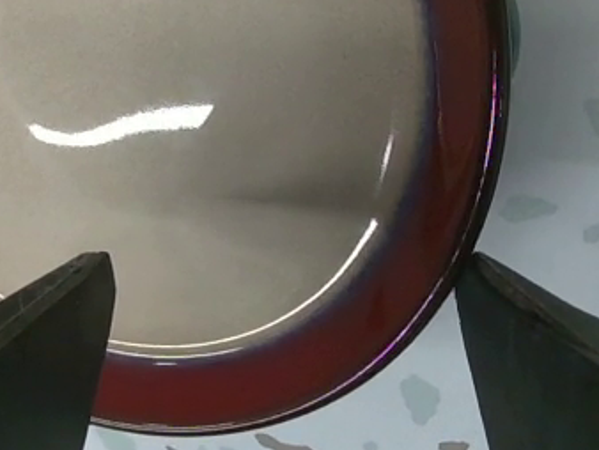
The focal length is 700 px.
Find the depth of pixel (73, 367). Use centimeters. 12.4
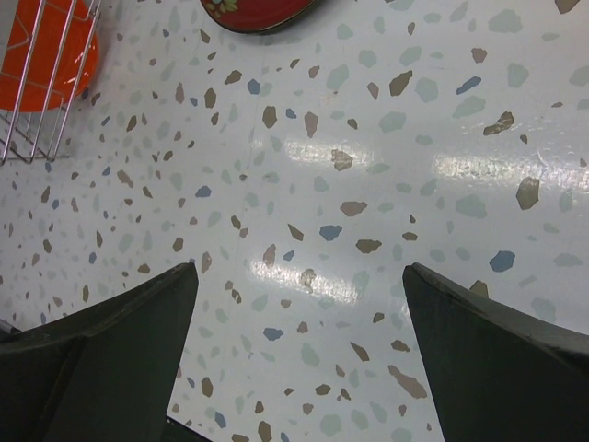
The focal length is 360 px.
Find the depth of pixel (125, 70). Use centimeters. 39.5
